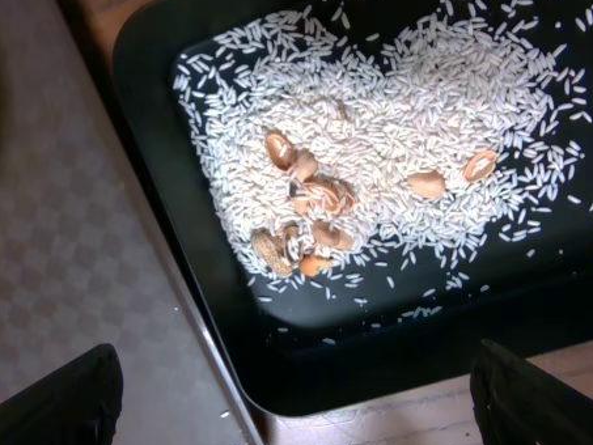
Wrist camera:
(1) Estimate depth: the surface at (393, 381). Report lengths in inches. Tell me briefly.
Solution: Along the camera's viewing axis, the surface at (393, 381) is 7.7 in out.
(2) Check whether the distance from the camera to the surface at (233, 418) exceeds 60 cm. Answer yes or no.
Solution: No
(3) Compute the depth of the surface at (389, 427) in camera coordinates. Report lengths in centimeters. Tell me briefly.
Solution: From the viewpoint of this photo, the surface at (389, 427) is 24.2 cm away.
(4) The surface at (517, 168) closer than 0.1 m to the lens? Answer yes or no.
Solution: No
